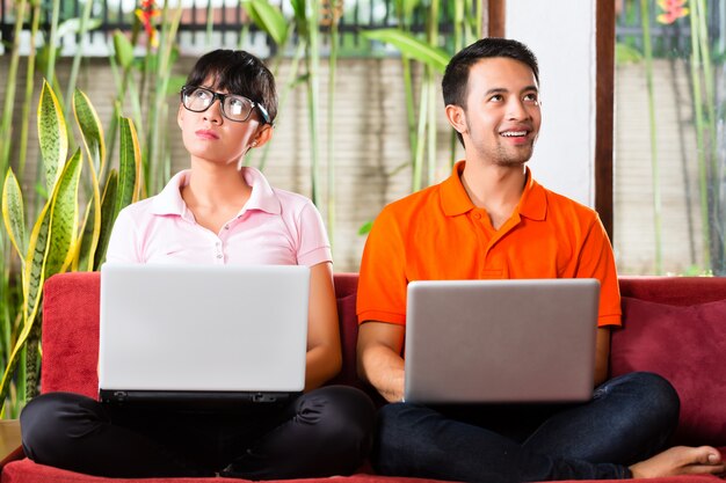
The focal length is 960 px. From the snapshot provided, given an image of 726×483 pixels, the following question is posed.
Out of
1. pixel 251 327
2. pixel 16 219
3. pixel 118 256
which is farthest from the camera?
pixel 16 219

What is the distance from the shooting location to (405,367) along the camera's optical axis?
1.78 m

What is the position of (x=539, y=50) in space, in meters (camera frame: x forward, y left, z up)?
(2.95, -0.54, 0.59)

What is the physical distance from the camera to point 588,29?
2959mm

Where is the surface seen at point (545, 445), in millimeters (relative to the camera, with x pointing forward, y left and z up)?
(1918, -366, -409)

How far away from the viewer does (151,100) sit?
328cm

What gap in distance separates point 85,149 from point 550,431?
6.70ft

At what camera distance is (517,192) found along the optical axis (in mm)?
2291

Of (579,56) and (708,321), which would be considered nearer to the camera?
(708,321)

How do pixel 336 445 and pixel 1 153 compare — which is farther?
pixel 1 153

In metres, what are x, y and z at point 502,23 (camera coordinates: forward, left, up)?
(3.02, -0.44, 0.69)

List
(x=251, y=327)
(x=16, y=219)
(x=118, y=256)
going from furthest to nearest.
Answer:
(x=16, y=219) → (x=118, y=256) → (x=251, y=327)

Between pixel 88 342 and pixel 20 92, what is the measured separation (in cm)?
143

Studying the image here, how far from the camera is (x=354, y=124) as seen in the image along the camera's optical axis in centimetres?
329

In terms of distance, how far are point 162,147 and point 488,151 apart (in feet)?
4.65

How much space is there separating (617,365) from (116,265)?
1.20m

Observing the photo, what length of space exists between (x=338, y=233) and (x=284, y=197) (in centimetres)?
101

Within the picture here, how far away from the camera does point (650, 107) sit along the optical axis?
3.23 m

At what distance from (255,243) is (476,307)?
0.66 m

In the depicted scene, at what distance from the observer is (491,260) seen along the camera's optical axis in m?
2.19

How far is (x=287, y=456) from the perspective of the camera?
1.79 m

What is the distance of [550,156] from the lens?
9.77 feet

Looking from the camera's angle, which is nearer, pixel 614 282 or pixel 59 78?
pixel 614 282
